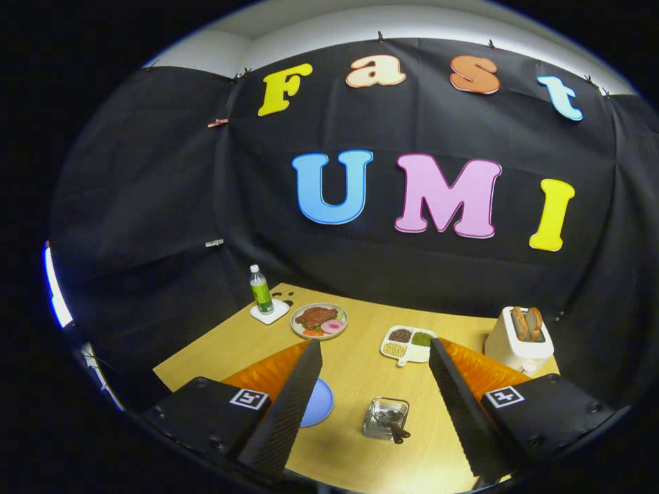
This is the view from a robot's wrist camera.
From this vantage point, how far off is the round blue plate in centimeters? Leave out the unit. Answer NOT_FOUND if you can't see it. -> 40.6
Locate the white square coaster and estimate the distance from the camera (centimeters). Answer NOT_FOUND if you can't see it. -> (269, 313), 82.3 centimeters
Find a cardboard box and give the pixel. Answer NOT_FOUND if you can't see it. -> NOT_FOUND
